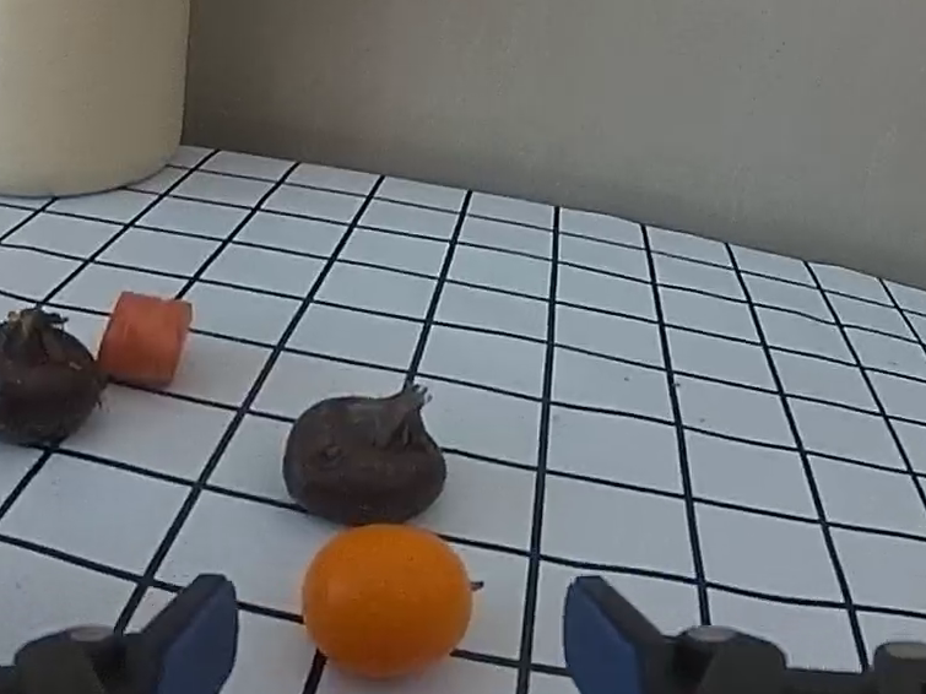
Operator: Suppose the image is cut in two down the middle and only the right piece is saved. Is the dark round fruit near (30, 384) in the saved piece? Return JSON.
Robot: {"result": "no"}
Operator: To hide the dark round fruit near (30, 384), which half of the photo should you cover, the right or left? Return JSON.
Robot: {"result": "left"}
